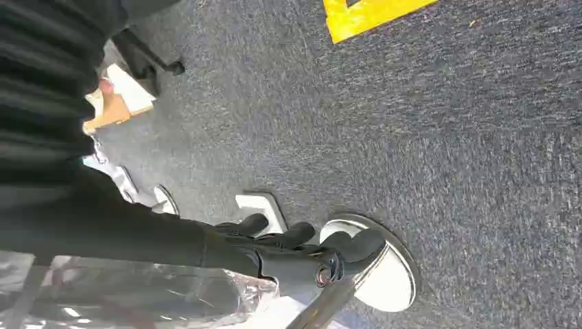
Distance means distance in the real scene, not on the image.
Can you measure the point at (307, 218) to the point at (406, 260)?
roughly 379 mm
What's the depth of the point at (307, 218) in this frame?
roughly 1108 mm
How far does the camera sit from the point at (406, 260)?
roughly 858 mm
